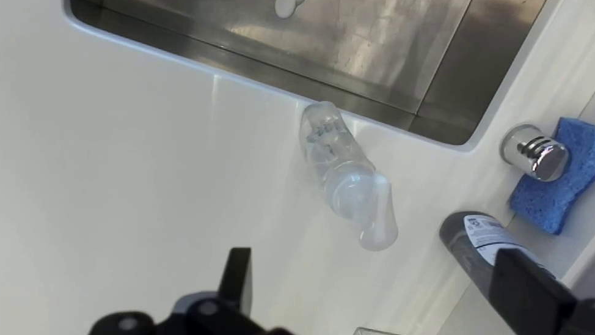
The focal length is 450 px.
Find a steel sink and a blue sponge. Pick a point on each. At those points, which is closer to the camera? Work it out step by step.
Steel sink: pixel (382, 42), depth ~ 57.4 cm
Blue sponge: pixel (583, 164), depth ~ 42.4 cm
Comparison: 42.4 < 57.4
Closer: blue sponge
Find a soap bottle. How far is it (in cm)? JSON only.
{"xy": [476, 250], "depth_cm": 44.5}
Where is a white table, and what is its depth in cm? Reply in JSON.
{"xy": [77, 195], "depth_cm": 44.8}
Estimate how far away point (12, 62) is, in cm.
38.2
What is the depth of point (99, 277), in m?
0.498
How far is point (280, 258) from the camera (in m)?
0.513
